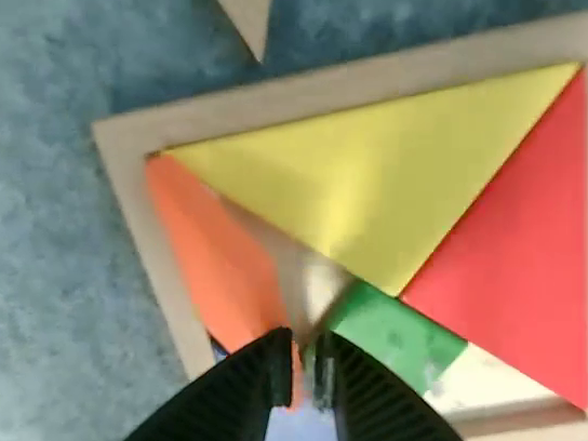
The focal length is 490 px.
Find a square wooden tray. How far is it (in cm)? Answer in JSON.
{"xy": [129, 221], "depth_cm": 12.3}
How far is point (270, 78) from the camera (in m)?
0.118
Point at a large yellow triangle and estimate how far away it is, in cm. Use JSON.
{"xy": [378, 181], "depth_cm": 11.7}
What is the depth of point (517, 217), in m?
0.119
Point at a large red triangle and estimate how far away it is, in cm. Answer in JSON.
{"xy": [518, 274], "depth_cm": 12.5}
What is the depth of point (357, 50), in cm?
11.5
